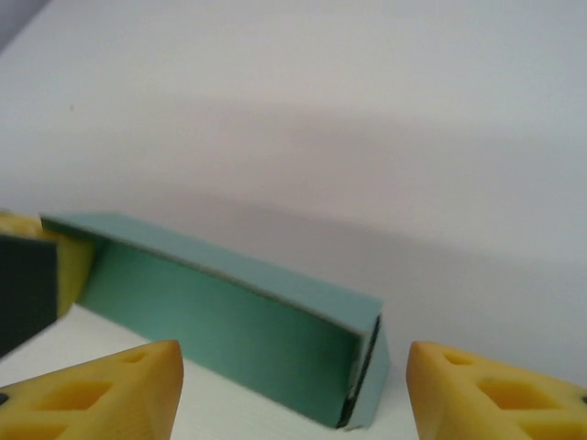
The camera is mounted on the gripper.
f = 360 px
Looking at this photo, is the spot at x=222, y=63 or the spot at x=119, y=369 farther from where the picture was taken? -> the spot at x=222, y=63
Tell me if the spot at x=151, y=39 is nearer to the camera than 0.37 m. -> no
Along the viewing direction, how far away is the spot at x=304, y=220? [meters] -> 0.279 m
